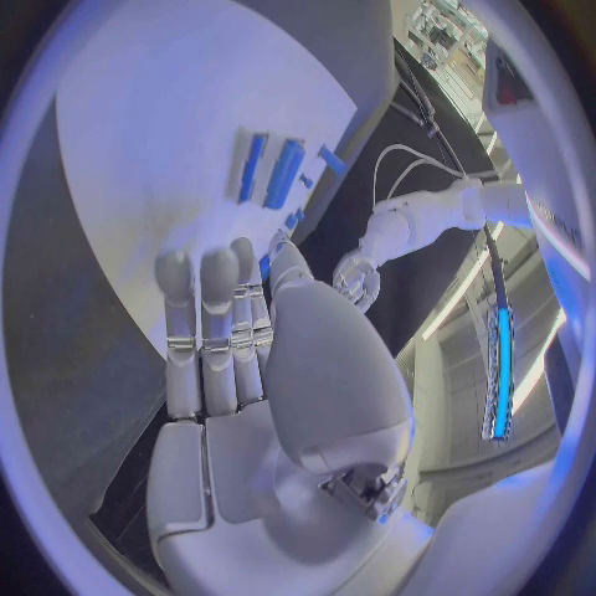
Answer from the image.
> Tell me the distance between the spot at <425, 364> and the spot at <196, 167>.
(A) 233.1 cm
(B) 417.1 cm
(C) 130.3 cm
A
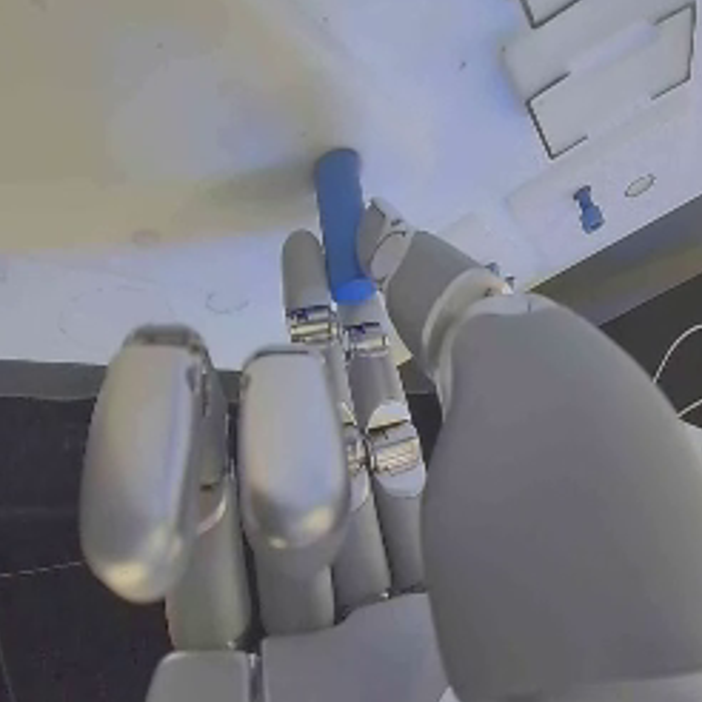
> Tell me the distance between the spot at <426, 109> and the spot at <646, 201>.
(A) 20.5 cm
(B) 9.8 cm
A
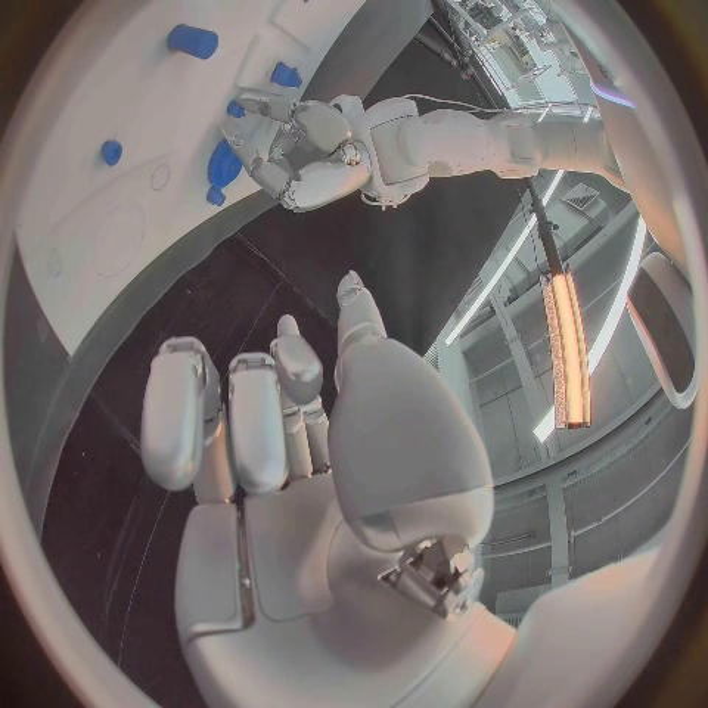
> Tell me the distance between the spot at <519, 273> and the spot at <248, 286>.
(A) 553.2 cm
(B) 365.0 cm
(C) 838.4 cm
B
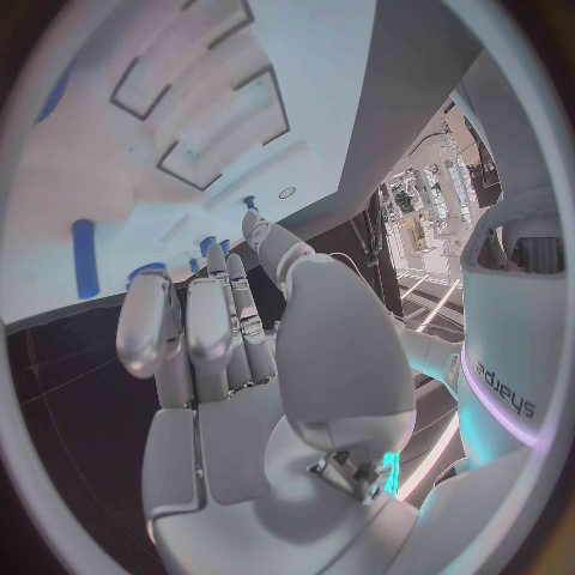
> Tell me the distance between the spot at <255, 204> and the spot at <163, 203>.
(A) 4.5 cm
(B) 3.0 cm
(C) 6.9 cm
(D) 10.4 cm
D
